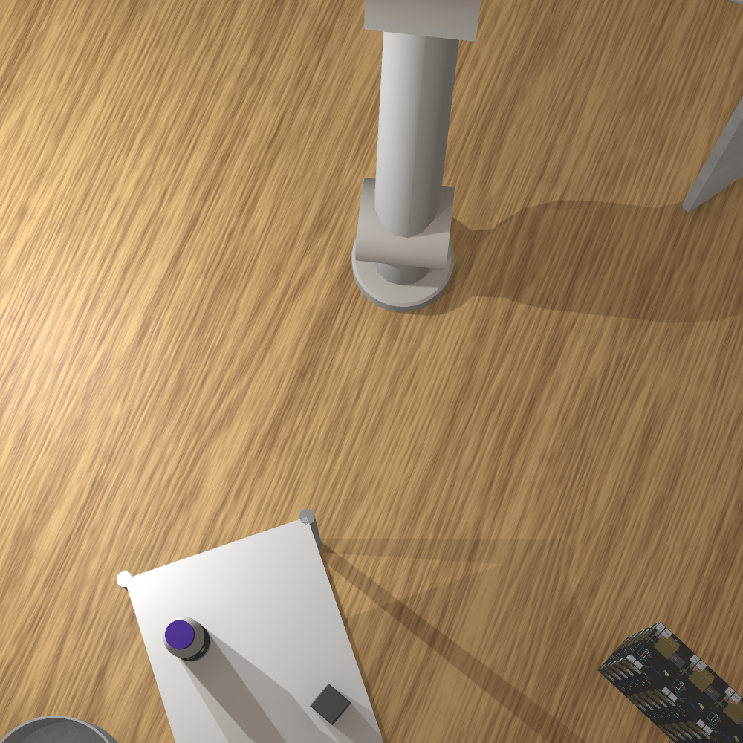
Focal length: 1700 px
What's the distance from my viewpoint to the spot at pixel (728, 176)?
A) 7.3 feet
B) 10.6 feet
A
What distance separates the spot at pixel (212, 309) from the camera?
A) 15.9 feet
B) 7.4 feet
B
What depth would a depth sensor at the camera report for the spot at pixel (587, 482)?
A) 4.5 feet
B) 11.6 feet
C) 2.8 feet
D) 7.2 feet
D
